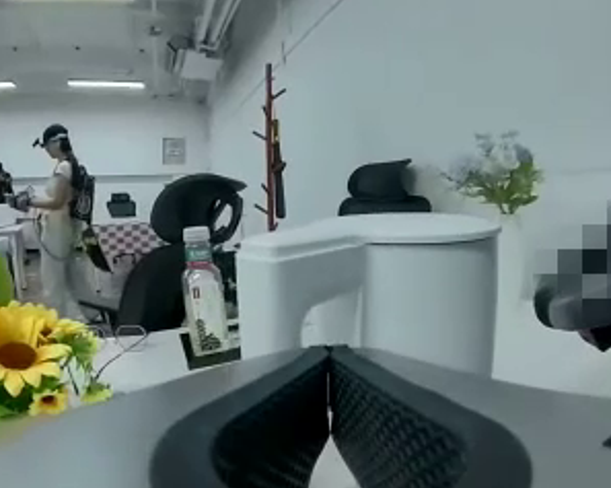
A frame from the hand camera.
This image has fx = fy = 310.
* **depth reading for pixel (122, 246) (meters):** 3.29
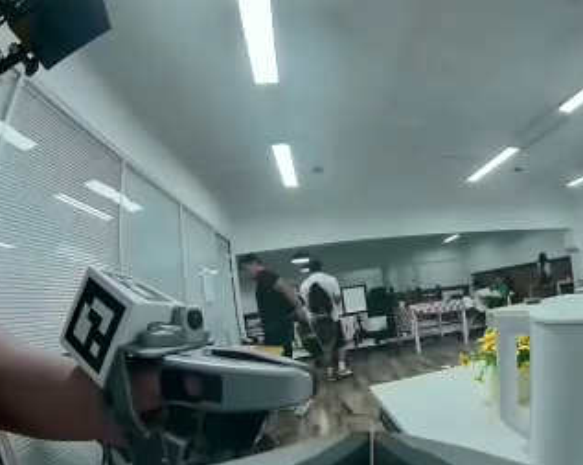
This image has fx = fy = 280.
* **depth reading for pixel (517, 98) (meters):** 2.88
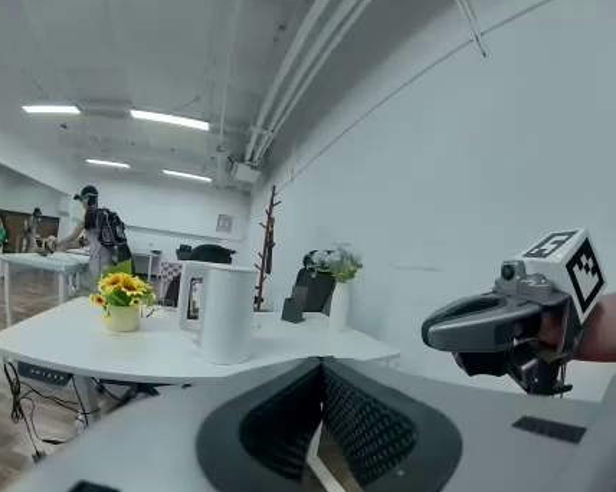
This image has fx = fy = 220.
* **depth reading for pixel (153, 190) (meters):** 5.17
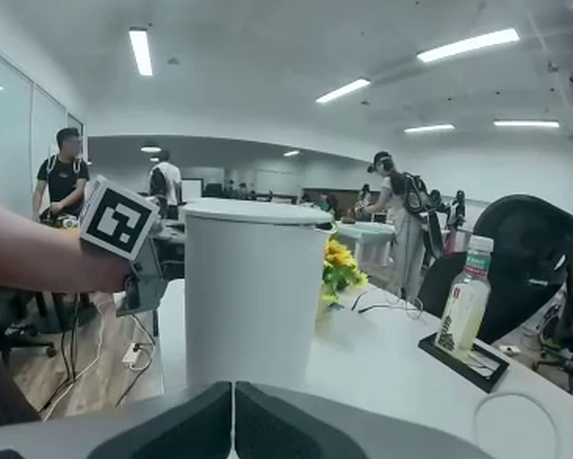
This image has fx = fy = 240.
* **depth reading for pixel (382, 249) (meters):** 3.96
